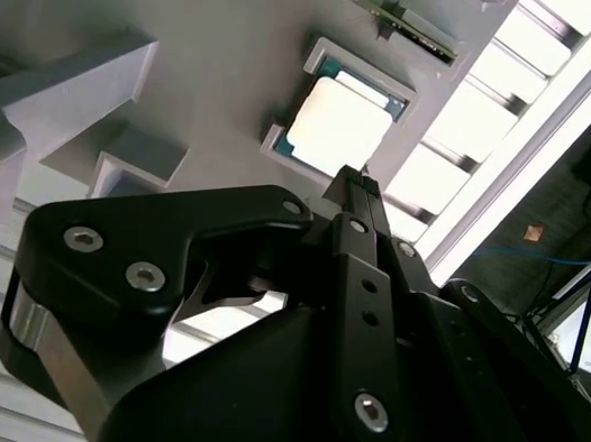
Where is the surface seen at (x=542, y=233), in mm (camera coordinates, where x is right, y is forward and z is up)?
(713, 1257, -37)

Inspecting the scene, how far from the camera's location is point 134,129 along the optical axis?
0.238m

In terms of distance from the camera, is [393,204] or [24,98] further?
[393,204]

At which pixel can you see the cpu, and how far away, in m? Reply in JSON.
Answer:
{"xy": [339, 126], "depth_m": 0.222}

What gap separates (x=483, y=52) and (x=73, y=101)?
19.0 cm

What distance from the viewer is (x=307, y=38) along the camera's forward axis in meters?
0.217

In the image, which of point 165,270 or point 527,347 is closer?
point 165,270

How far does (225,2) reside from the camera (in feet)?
0.690

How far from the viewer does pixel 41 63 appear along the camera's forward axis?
0.743 ft

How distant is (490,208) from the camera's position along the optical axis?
266 mm

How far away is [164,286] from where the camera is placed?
0.076 metres

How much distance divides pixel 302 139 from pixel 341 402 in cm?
17.7

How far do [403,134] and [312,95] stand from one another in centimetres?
5.7

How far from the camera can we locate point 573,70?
22.7 cm

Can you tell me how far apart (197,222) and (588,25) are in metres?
0.229

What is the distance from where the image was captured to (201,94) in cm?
23.2

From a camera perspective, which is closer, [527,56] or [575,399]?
[575,399]

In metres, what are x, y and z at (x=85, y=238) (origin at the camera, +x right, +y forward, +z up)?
(-0.037, 0.079, -0.003)
